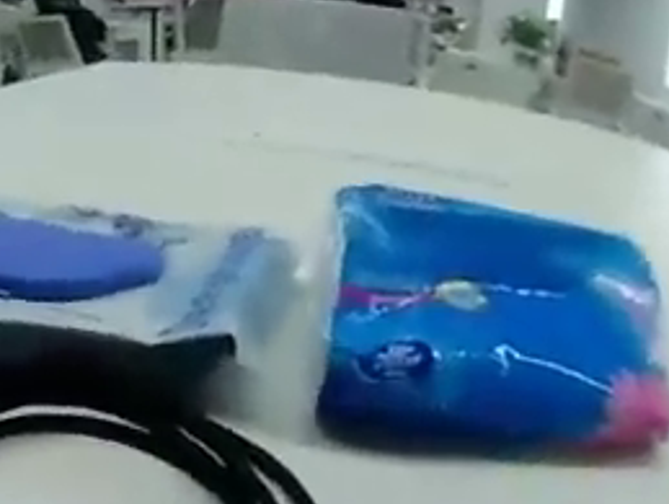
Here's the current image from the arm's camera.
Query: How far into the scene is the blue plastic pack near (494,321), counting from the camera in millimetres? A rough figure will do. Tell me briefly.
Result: The blue plastic pack near (494,321) lies at roughly 176 mm from the camera.
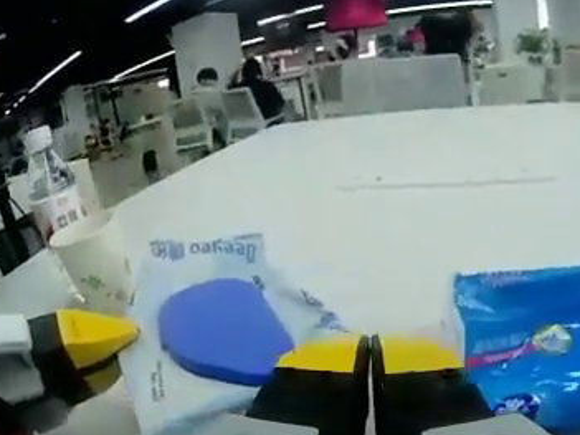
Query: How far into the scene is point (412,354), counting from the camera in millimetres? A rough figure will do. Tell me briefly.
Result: Point (412,354) lies at roughly 94 mm from the camera.
